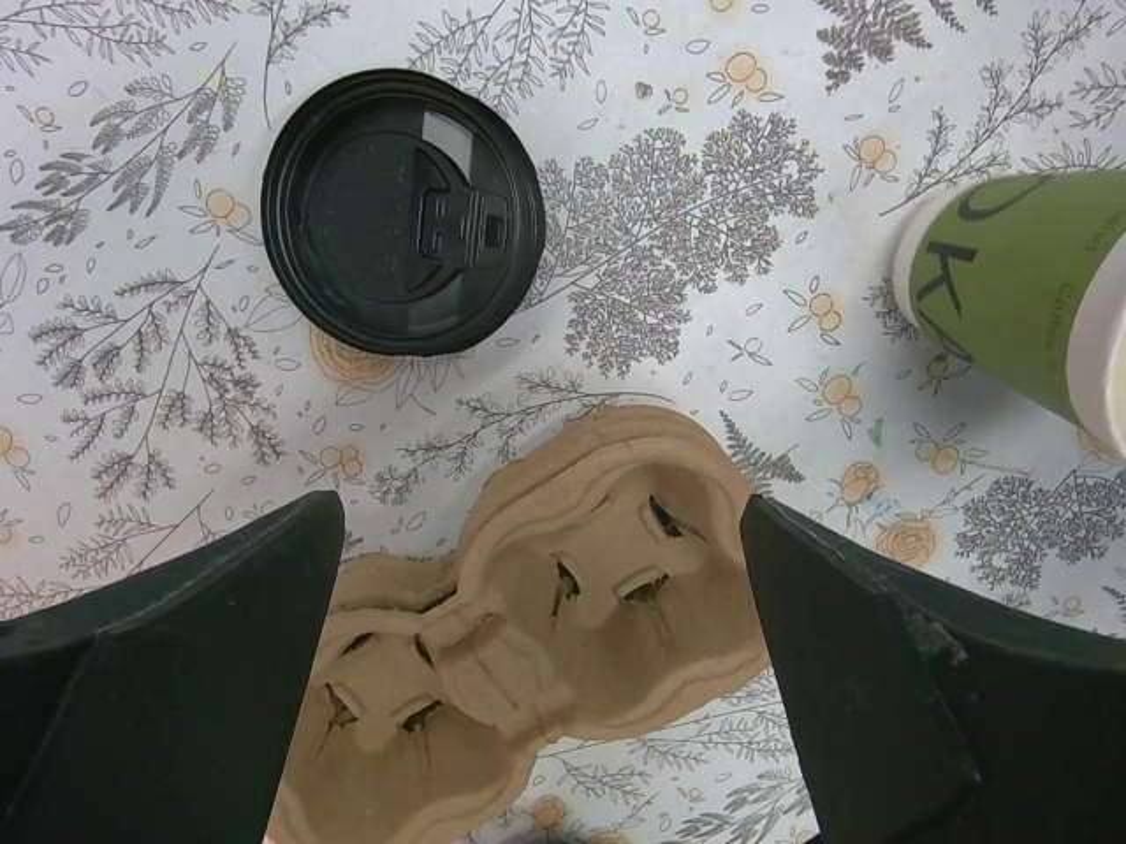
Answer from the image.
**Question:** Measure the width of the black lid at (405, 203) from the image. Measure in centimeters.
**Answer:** It's about 9.6 cm across.

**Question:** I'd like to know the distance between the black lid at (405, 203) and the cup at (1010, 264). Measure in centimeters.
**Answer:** roughly 19.4 cm

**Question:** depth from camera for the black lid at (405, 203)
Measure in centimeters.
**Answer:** Roughly 24.3 cm.

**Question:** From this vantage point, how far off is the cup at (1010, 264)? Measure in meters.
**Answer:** It's about 0.203 m away.

